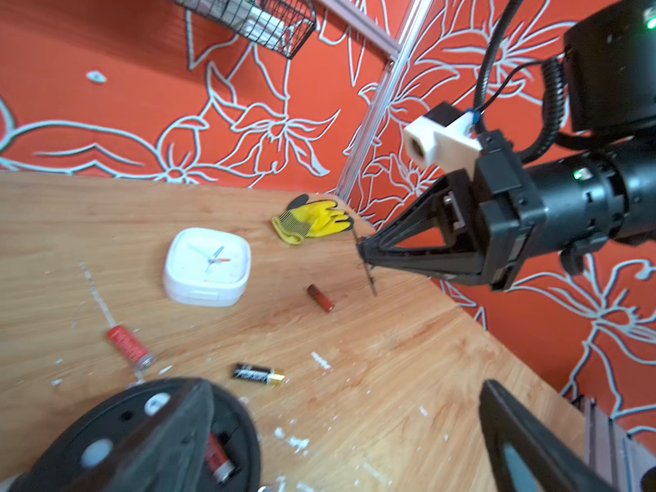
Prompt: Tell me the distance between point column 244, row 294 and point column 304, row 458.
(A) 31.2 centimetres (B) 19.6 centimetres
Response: B

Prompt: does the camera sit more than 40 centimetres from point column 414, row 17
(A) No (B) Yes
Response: B

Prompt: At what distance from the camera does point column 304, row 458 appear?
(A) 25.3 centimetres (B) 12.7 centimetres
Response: A

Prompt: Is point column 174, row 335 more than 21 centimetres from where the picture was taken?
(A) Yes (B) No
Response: A

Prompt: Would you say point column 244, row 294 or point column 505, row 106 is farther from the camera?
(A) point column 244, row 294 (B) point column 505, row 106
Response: B

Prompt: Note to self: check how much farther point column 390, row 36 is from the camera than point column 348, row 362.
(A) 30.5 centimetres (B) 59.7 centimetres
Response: A

